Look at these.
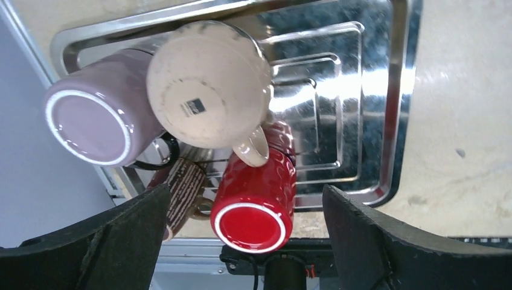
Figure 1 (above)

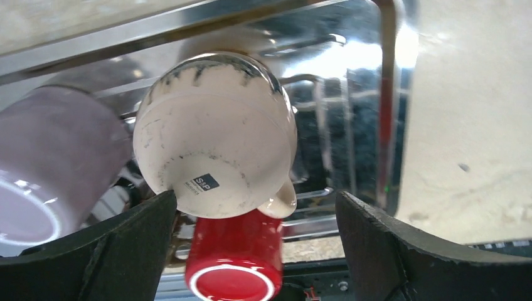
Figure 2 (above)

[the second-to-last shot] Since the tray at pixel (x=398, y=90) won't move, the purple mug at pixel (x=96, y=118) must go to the right in the image to meet it.
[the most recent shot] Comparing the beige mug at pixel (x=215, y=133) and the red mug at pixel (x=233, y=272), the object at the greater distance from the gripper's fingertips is the red mug.
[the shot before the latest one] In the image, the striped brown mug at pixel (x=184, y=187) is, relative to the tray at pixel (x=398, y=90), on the left.
